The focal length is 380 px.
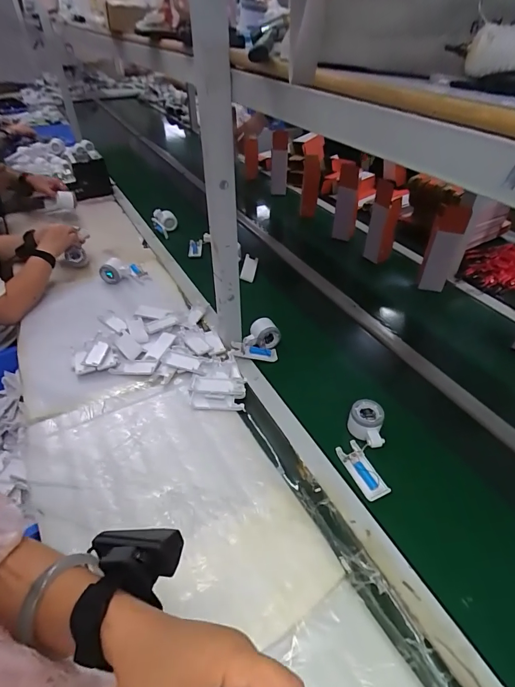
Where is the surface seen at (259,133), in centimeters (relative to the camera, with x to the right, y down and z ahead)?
(1.0, -92.2, 168.3)

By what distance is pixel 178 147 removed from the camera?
8.590ft

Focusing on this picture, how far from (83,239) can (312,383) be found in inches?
32.39

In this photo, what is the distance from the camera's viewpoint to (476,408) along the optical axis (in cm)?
78.0

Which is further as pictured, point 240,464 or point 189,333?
point 189,333

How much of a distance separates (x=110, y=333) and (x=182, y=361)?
20.0 centimetres

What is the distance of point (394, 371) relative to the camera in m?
0.965

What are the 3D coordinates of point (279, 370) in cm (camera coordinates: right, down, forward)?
(6.4, 8.0, 111.5)

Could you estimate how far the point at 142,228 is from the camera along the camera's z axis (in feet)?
4.297

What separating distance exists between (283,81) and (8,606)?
0.572m

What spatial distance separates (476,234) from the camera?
3.911 ft

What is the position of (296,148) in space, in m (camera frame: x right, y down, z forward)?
(0.180, -0.902, 1.775)

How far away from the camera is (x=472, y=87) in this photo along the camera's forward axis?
356 millimetres

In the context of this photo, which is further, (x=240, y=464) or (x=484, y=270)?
(x=484, y=270)

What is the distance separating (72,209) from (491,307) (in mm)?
1387

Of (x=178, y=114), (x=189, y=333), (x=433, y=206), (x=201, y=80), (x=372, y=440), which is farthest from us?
(x=178, y=114)

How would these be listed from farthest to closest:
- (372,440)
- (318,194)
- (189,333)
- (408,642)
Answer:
(318,194) → (189,333) → (372,440) → (408,642)

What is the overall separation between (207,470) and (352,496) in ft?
0.787

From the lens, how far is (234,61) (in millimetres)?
541

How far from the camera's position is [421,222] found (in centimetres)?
131.0

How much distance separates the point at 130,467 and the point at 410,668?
0.474m

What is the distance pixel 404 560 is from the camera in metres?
0.550

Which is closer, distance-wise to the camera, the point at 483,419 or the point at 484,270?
the point at 483,419
